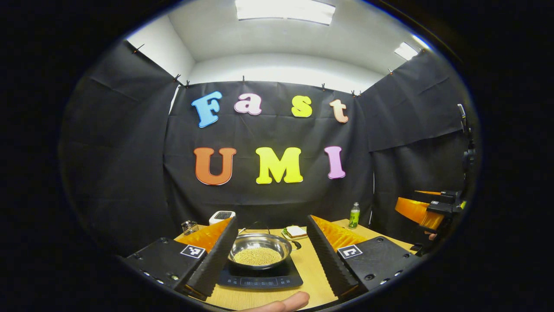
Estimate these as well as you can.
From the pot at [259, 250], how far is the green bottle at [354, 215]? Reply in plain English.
They're about 22.3 in apart.
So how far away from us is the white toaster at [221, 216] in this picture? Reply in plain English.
I'd say 24.7 in.
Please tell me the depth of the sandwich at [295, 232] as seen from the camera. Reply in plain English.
Estimated at 26.7 in.
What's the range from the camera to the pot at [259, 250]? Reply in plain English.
17.6 in from the camera.
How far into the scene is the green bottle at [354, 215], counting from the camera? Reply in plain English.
Looks like 25.7 in.
